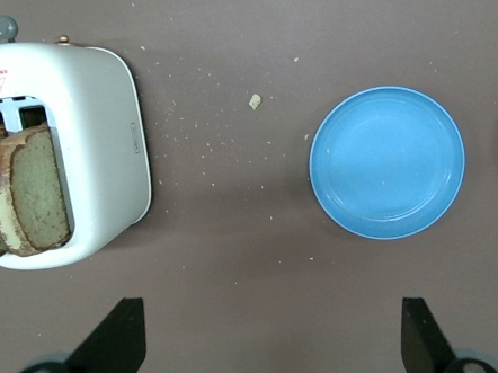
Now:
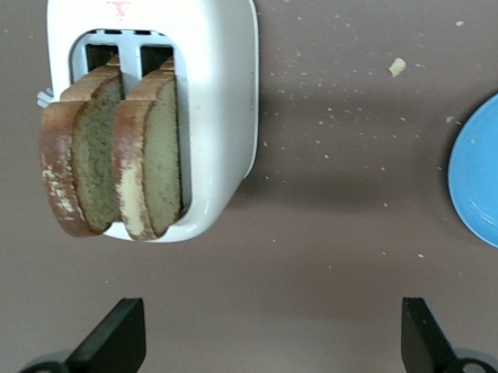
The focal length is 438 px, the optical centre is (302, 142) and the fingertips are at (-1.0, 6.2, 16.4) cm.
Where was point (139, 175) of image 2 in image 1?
[8, 198]
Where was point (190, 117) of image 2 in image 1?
[64, 157]
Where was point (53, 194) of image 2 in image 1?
out of view
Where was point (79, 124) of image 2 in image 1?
out of view
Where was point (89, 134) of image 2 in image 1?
out of view
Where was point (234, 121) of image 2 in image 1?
[112, 159]
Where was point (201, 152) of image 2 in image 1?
[77, 184]
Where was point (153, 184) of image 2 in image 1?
[28, 207]
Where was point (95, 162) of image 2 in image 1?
out of view
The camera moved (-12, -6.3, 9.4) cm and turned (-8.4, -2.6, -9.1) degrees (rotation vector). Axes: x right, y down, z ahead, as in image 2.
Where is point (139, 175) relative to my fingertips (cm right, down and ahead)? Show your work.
Match in image 1: (8, 198)
Lens distortion: small
Corrected for the turn = (8, 198) rotated by (8.4, 2.6, 9.1) degrees = (36, 89)
Disparity in x = 36 - 139 = -103 px
Pixels from centre = 36 - 302 = -266 px
Depth = (focal length · move right - pixels from centre · move ahead) / disparity = (438 · (-12) - (-266) · 9.4) / (-103) = (-5256 - (-2500.4)) / (-103) = -2755.6 / (-103) = 26.8 cm
Right of the camera = (x - centre x) · depth / focal length = (139 - 302) · 26.8 / 438 = -10.0 cm
Down from the camera = (y - centre y) · depth / focal length = (175 - 142) · 26.8 / 438 = 2.0 cm
From the fingertips = (right, down, depth) - fingertips = (-10.0, 2.0, 26.8) - (-1.0, 6.2, 16.4) = (-9.0, -4.2, 10.4) cm
Would the fingertips close on that exact spot? no
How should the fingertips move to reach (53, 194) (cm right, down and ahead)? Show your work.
Match in image 1: out of view, so can't triangulate
Depth by eye ≈ 26.5 cm
Right of the camera = (x - centre x) · depth / focal length = (53 - 302) · 26.5 / 438 = -15.1 cm
Down from the camera = (y - centre y) · depth / focal length = (194 - 142) · 26.5 / 438 = 3.1 cm
From the fingertips = (right, down, depth) - fingertips = (-15.1, 3.1, 26.5) - (-1.0, 6.2, 16.4) = (-14.1, -3.1, 10.1) cm
Would the fingertips close on that exact spot? no
